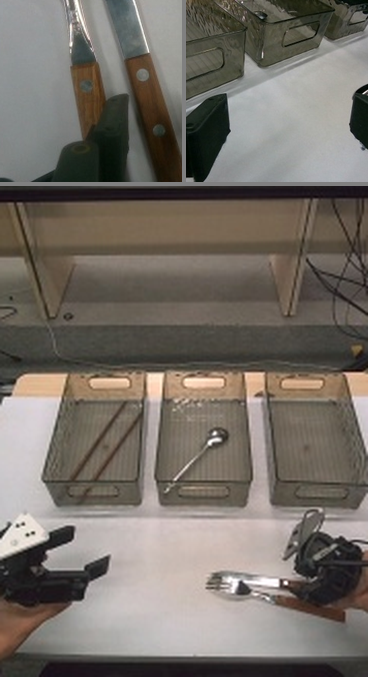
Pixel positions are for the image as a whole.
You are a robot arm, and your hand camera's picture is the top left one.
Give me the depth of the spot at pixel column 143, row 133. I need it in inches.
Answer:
4.5 inches
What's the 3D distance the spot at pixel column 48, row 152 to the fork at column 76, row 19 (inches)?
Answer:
2.7 inches
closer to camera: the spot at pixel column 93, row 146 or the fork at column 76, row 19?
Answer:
the spot at pixel column 93, row 146
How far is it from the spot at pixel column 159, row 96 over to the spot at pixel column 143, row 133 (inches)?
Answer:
0.9 inches
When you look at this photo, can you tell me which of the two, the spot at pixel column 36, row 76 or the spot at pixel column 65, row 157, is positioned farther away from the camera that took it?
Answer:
the spot at pixel column 36, row 76
